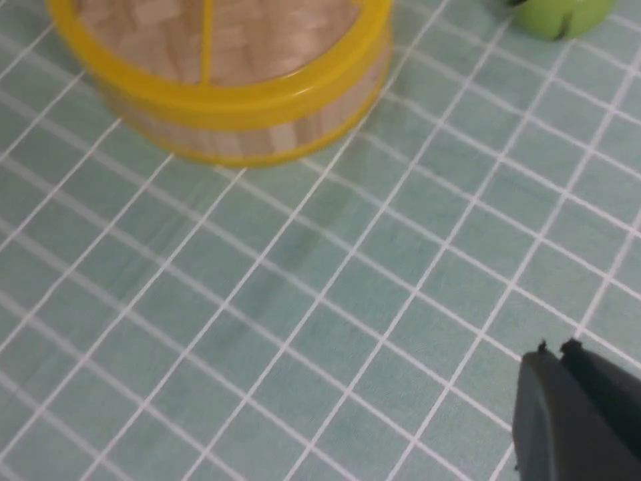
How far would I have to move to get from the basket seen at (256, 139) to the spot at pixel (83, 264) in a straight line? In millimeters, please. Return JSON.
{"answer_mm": 143}
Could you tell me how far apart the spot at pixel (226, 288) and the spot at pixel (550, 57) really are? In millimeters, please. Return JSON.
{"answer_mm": 290}
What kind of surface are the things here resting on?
A green surface with pale grid lines
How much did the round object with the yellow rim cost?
I can't tell its price from the photo.
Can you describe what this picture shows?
A round woven basket with a yellow rim sits on a green checked surface, with part of a green object at the top right and dark gripper fingers at the lower right.
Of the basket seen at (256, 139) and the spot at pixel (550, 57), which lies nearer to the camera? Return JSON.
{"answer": "basket seen at (256, 139)"}
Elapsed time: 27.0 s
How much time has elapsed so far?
27.0 seconds have elapsed.
